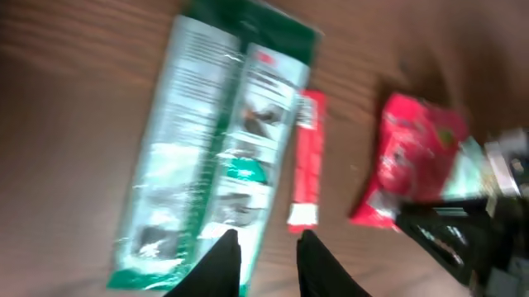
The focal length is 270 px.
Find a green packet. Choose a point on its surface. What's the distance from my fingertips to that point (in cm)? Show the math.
Where the fingertips would meet: pixel (263, 243), depth ≈ 9.5 cm
Green packet: pixel (234, 74), depth ≈ 25.6 cm
Ahead = object depth - fingertip depth = 25.6 - 9.5 = 16.1 cm
Right of the fingertips ≈ -3.0 cm
Down from the fingertips ≈ -10.4 cm
Straight-line distance = √(ahead² + right² + down²) = √(16.1² + (-3.0)² + (-10.4)²) = 19.4 cm
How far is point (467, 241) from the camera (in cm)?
22.9
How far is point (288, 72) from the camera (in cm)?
27.5
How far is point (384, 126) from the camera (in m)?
0.29
